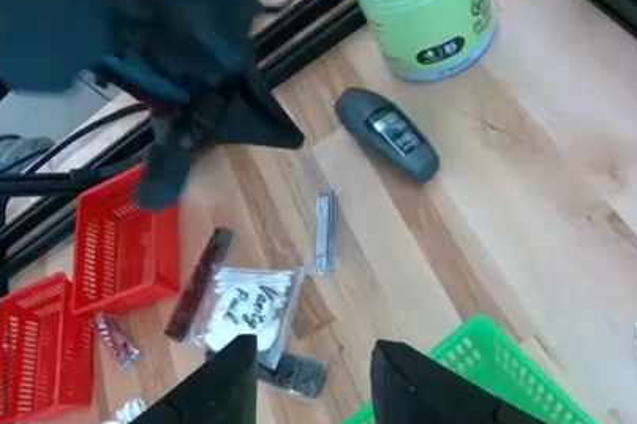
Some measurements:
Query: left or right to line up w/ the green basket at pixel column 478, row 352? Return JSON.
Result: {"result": "right"}
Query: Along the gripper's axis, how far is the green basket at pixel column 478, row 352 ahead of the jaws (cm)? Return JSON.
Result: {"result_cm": 22.0}
